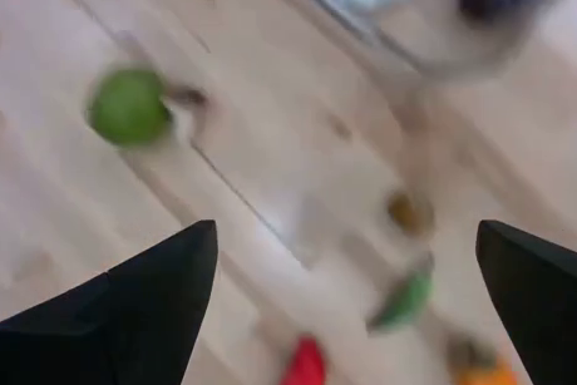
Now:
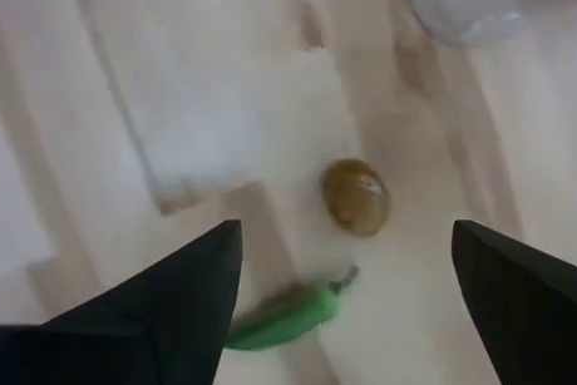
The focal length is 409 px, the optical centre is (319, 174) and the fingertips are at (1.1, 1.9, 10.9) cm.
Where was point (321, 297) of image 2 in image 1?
[420, 283]
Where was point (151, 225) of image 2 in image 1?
[306, 279]
